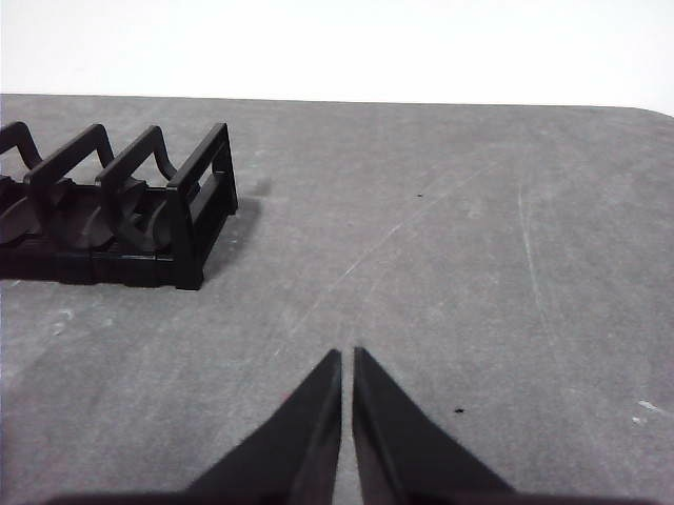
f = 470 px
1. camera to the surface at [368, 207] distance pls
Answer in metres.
About 0.427 metres.
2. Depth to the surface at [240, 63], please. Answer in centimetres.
About 65.9 centimetres.
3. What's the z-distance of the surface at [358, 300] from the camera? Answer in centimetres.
About 32.0 centimetres.
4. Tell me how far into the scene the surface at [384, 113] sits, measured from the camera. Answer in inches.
About 25.6 inches.
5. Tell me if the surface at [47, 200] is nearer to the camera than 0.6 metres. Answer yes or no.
Yes.
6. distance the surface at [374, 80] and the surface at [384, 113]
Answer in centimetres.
About 5.4 centimetres.
